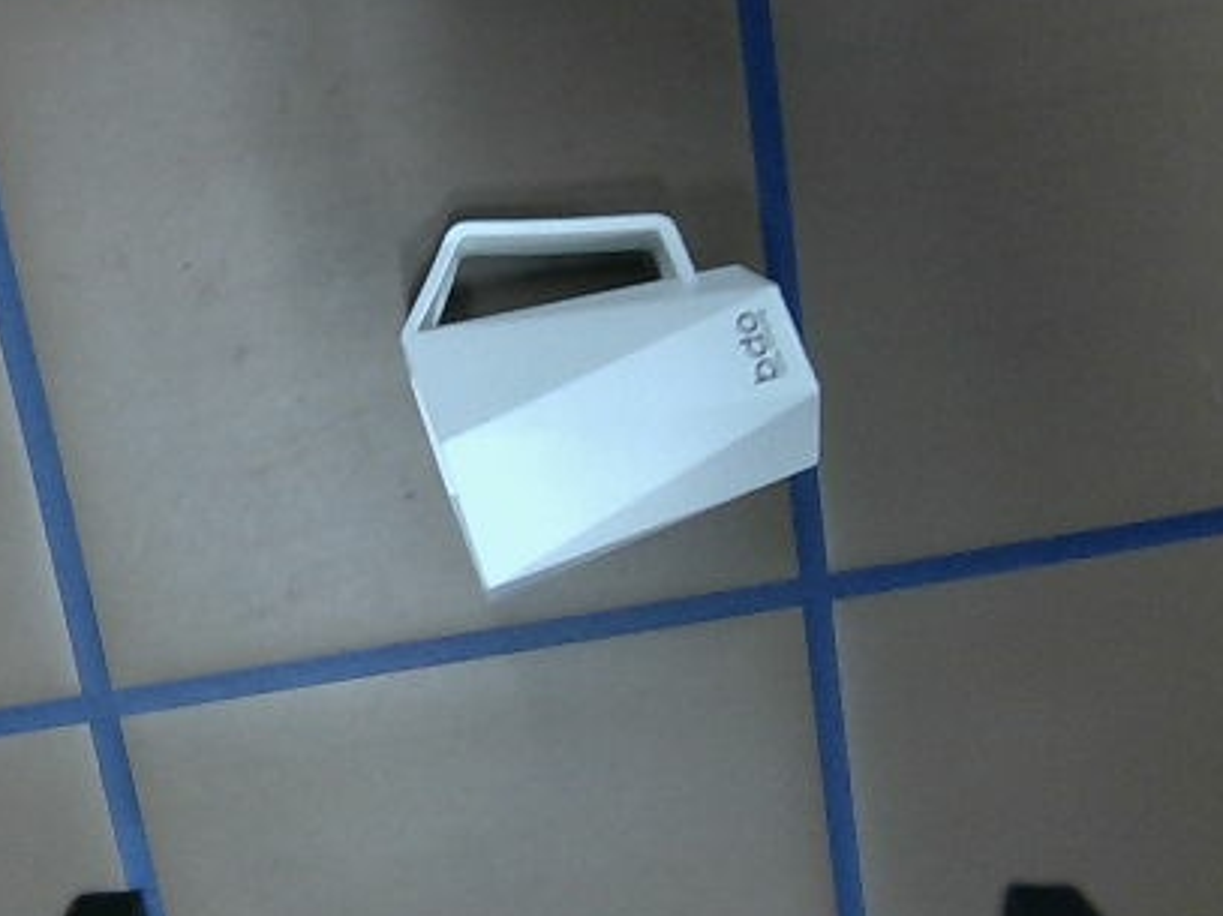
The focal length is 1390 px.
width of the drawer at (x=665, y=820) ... can't see any drawer
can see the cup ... yes
